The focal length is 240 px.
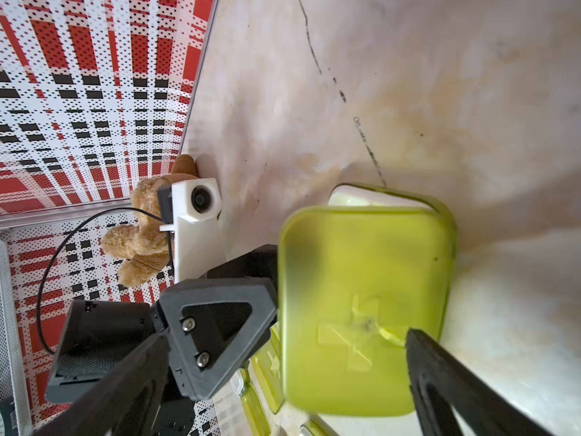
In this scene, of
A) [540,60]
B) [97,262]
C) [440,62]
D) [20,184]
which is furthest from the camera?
[97,262]

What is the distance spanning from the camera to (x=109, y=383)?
0.07 metres

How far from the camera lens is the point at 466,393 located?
7.0cm

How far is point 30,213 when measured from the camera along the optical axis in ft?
2.08

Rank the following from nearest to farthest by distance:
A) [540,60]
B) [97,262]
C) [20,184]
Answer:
[540,60]
[20,184]
[97,262]

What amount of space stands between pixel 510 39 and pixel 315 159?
0.11 metres

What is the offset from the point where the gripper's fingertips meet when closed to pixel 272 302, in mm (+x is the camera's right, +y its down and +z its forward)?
(-7, -9, 30)

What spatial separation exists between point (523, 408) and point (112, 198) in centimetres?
91.4

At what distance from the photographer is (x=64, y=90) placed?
365 mm

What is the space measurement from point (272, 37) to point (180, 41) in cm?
25.9

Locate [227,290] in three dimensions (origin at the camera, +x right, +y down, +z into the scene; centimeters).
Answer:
(-3.5, 3.7, 13.5)

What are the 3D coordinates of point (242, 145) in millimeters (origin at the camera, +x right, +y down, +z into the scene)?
(-54, -76, 271)

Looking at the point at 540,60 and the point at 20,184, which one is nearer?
the point at 540,60

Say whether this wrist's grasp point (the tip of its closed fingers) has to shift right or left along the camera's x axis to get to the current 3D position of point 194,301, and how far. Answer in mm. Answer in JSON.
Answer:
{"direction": "left", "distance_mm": 55}

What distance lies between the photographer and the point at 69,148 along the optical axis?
0.48 metres

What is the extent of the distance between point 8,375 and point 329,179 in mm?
826

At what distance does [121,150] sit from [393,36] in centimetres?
62.3

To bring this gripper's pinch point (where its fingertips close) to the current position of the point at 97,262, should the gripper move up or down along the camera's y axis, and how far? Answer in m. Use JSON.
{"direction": "down", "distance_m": 0.073}

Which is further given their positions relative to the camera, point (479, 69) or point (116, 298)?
point (116, 298)

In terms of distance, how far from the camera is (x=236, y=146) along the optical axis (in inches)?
11.23

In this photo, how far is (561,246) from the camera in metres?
0.09

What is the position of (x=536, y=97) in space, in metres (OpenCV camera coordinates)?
(0.083, -0.038, 0.084)

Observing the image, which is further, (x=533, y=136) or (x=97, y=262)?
(x=97, y=262)

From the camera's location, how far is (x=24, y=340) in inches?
23.32

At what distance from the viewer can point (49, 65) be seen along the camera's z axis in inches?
12.81

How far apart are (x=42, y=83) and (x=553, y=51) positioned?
537mm

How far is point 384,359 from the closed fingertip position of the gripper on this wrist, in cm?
4.5
